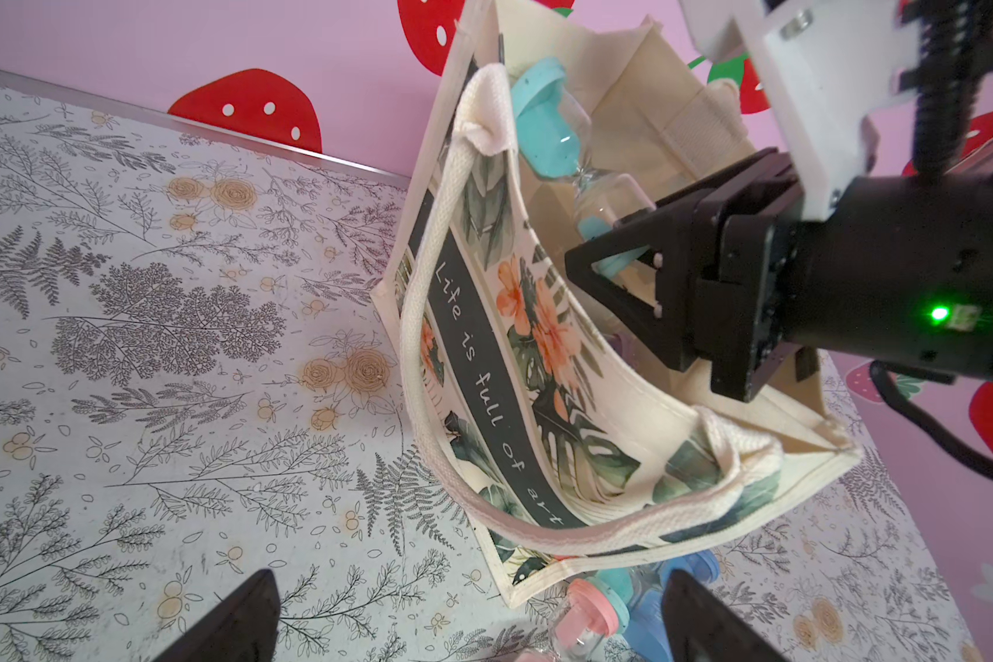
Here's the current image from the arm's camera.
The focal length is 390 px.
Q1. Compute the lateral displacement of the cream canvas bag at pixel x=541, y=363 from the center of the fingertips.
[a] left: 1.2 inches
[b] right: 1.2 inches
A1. b

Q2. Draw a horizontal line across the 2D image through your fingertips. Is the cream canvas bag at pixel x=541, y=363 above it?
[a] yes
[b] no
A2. a

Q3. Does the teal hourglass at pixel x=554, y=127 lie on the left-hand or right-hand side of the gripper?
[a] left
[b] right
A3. b

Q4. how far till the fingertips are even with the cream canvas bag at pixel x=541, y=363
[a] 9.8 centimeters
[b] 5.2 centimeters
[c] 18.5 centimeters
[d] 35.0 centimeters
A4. a

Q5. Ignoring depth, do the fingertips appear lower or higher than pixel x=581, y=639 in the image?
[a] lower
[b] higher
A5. b

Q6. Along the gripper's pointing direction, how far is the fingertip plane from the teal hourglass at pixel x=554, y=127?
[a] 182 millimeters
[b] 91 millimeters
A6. a

